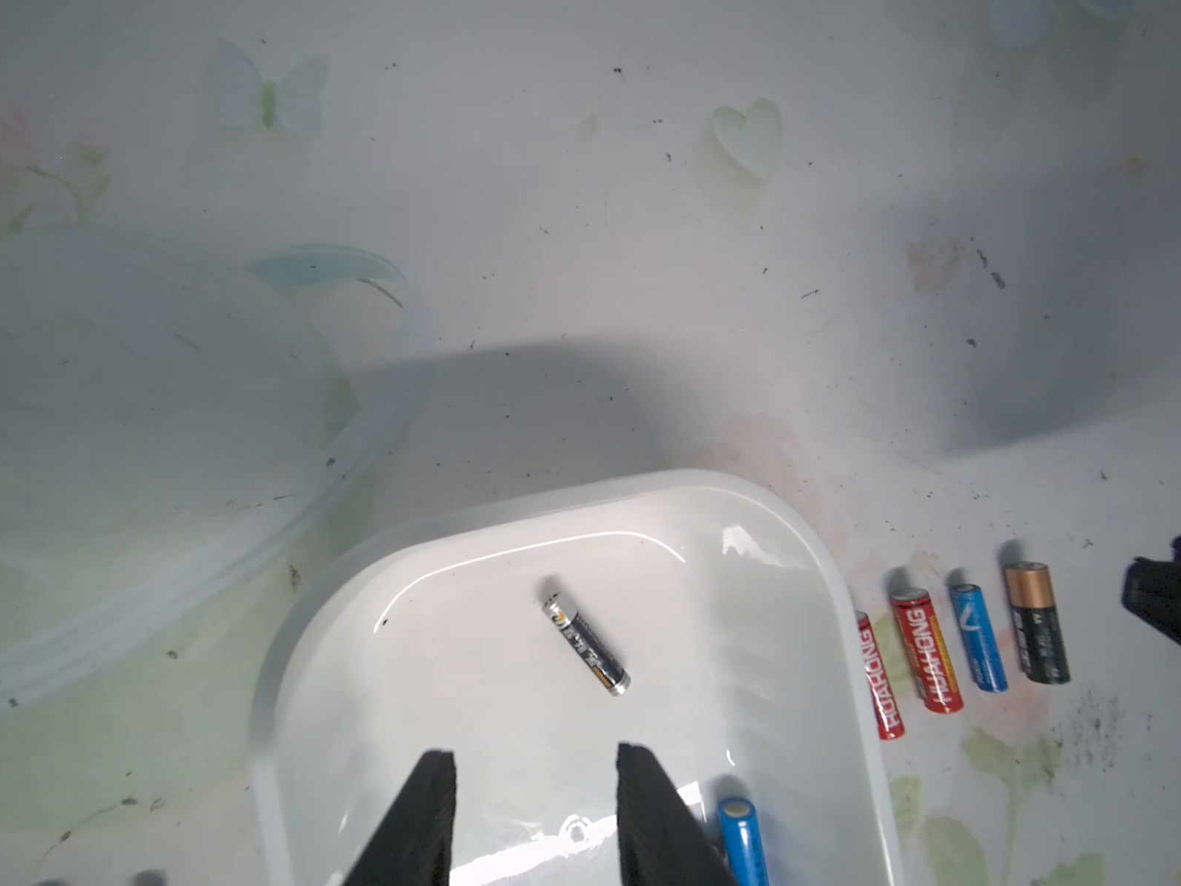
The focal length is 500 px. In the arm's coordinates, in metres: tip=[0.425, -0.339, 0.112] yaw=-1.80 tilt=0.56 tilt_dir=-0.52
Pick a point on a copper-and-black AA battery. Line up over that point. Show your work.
Copper-and-black AA battery: pixel (1025, 577)
Going straight down, the gripper lands at: (494, 627)
Gap right in the picture ≈ 0.230 m
Gap up in the picture ≈ 0.014 m
Picture right, in the arm's axes = (cos(yaw), sin(yaw)) = (cos(-1.80), sin(-1.80)) = (-0.227, -0.974)
Picture up, in the arm's axes = (-sin(yaw), cos(yaw)) = (0.974, -0.227)
Move = gap right · picture right + gap up · picture up = 0.230 · (-0.227, -0.974) + 0.014 · (0.974, -0.227) = (-0.039, -0.227) m
New position = tip + move = (0.425, -0.339) + (-0.039, -0.227) = (0.386, -0.566) m
Length of the move = √((-0.039)² + (-0.227)²) = 0.230 m
Lined up before moving (within 0.02 m)? 0.230 ≥ 0.02, so no
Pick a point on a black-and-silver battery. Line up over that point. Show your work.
Black-and-silver battery: pixel (567, 619)
Going straight down, the gripper lands at: (494, 627)
Gap right in the picture ≈ 0.027 m
Gap up in the picture ≈ 0.002 m
Picture right, in the arm's axes = (cos(yaw), sin(yaw)) = (cos(-1.80), sin(-1.80)) = (-0.227, -0.974)
Picture up, in the arm's axes = (-sin(yaw), cos(yaw)) = (0.974, -0.227)
Move = gap right · picture right + gap up · picture up = 0.027 · (-0.227, -0.974) + 0.002 · (0.974, -0.227) = (-0.004, -0.027) m
New position = tip + move = (0.425, -0.339) + (-0.004, -0.027) = (0.421, -0.366) m
Length of the move = √((-0.004)² + (-0.027)²) = 0.027 m
Lined up before moving (within 0.02 m)? 0.027 ≥ 0.02, so no
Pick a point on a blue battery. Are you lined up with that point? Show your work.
Blue battery: pixel (981, 647)
Going straight down, the gripper lands at: (494, 627)
Gap right in the picture ≈ 0.210 m
Gap up in the picture ≈ -0.015 m
Picture right, in the arm's axes = (cos(yaw), sin(yaw)) = (cos(-1.80), sin(-1.80)) = (-0.227, -0.974)
Picture up, in the arm's axes = (-sin(yaw), cos(yaw)) = (0.974, -0.227)
Move = gap right · picture right + gap up · picture up = 0.210 · (-0.227, -0.974) + (-0.015) · (0.974, -0.227) = (-0.062, -0.201) m
New position = tip + move = (0.425, -0.339) + (-0.062, -0.201) = (0.363, -0.540) m
Length of the move = √((-0.062)² + (-0.201)²) = 0.210 m
Lined up (within 0.02 m)? 0.210 ≥ 0.02, so no
